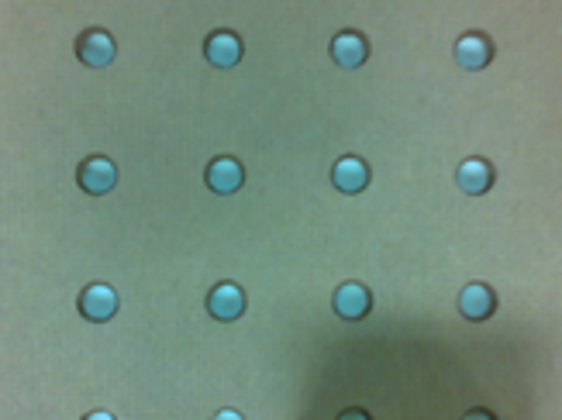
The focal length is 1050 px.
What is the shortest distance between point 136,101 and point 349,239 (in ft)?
0.161

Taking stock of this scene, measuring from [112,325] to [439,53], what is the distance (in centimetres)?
8.2

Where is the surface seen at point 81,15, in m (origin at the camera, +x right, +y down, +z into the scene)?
(-0.038, -0.037, 0.203)

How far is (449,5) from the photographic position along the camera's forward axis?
210 mm

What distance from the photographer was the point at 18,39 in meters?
0.202

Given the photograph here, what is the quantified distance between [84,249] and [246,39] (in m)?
0.051

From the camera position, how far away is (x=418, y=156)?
0.681 ft

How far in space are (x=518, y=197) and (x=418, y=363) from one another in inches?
1.48

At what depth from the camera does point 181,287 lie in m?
0.202

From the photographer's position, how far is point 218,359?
7.93 inches

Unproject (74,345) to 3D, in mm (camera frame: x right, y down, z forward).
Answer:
(-39, 26, 199)

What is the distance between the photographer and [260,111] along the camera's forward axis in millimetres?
205

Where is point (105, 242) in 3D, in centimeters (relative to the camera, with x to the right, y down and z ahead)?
(-3.4, 0.6, 20.1)

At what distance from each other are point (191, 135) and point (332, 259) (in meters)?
0.036

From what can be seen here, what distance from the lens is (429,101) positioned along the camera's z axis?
0.208m

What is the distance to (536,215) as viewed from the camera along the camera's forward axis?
20.9 centimetres

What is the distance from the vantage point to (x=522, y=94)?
210 millimetres

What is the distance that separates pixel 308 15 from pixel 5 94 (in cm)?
6.0
